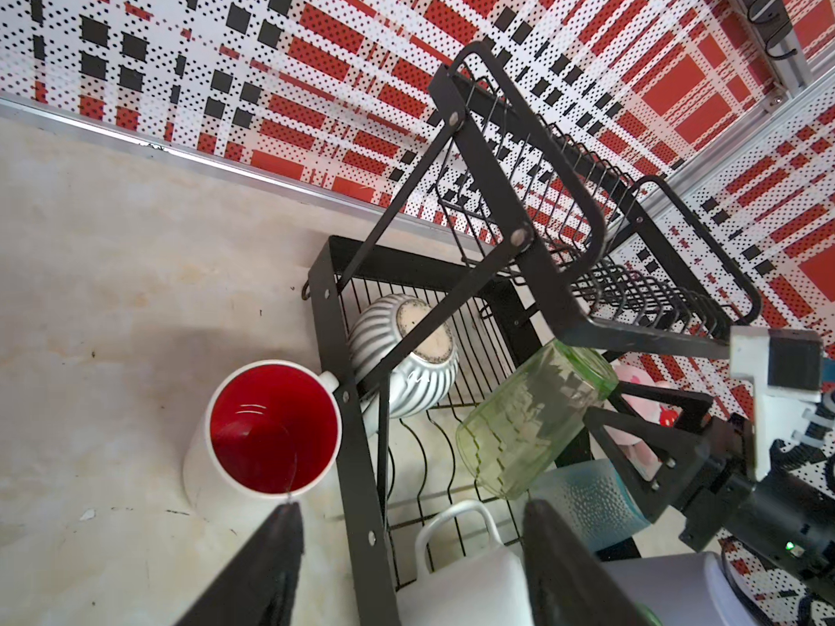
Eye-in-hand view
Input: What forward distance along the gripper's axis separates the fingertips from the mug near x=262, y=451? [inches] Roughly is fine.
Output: 6 in.
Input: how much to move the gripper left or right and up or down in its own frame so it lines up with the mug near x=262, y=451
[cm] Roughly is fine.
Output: 11 cm to the left, then 14 cm down.
